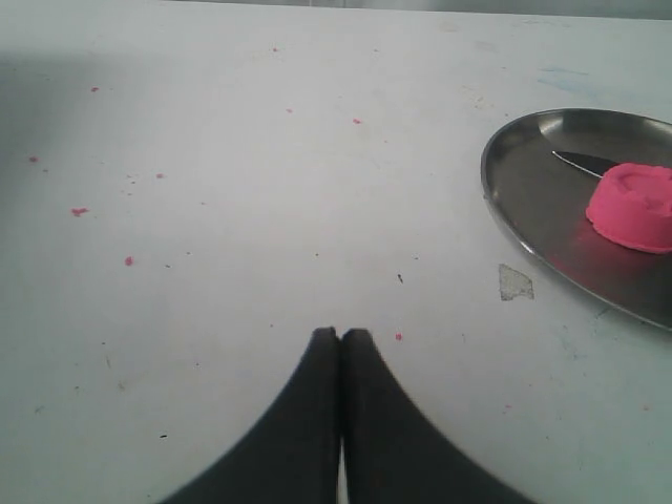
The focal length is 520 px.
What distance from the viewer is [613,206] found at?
35.0cm

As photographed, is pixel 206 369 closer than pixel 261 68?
Yes

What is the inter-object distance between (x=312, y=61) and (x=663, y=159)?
1.120 feet

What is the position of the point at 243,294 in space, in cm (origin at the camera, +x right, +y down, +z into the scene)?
(-5.1, 3.7, 28.9)

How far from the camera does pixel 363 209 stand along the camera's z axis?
0.36 m

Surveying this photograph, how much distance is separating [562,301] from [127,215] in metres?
0.27

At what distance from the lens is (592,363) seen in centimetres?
27.2

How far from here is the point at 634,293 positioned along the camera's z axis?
1.040ft

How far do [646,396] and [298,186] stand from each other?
242 mm

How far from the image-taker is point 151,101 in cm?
45.2

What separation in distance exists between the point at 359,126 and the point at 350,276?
0.19m

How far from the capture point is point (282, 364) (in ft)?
0.84

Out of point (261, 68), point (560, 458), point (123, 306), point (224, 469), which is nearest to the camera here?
point (224, 469)

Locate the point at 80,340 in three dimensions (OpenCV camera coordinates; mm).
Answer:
(-125, 56, 258)

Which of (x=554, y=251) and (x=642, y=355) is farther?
(x=554, y=251)

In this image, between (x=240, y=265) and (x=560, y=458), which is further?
(x=240, y=265)

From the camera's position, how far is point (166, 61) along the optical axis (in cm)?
51.9

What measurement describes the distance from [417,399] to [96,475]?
0.14 m

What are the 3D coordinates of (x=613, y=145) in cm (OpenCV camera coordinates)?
(23.4, -6.9, 43.5)

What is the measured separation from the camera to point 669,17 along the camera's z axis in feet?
2.64

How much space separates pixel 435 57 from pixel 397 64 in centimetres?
5.6

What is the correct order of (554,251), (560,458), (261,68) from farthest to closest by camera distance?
(261,68), (554,251), (560,458)

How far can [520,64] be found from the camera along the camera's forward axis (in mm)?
597
